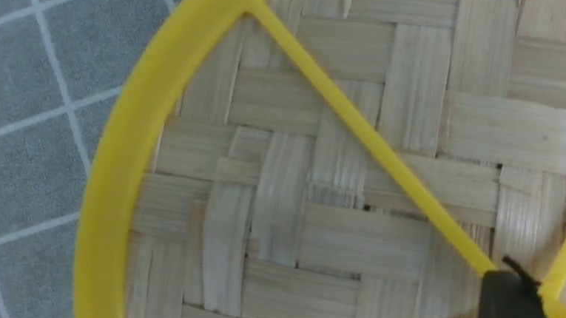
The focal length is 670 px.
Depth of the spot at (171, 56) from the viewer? 0.169 m
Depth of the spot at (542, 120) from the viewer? 0.144 m
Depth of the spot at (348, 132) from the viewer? 0.153 m
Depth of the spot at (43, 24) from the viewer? 0.261 m
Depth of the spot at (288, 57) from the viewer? 0.160 m
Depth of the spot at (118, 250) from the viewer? 0.171 m
